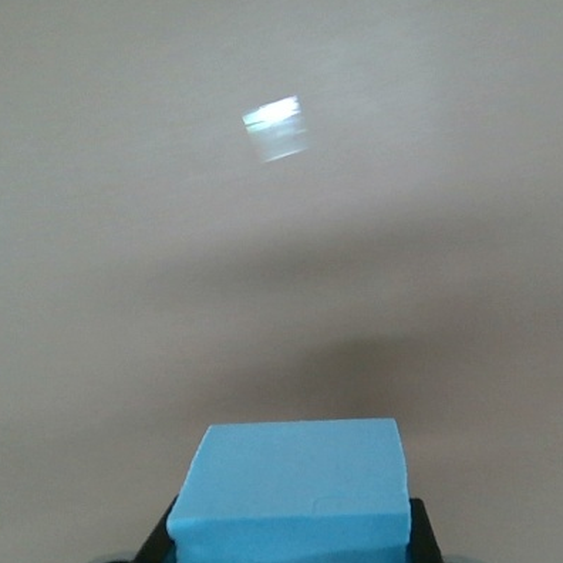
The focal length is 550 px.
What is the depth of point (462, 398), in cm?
34.7
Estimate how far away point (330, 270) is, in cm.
32.8
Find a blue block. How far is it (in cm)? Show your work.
Pixel: (289, 521)
Edges: (169, 534), (408, 534)
Size in the image = 408 − 169 = 239 px
True size ≈ 5.7 cm
Distance = focal length × true size / size in the image = 550 × 5.7 / 239 = 13.1 cm
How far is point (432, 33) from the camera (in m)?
0.292
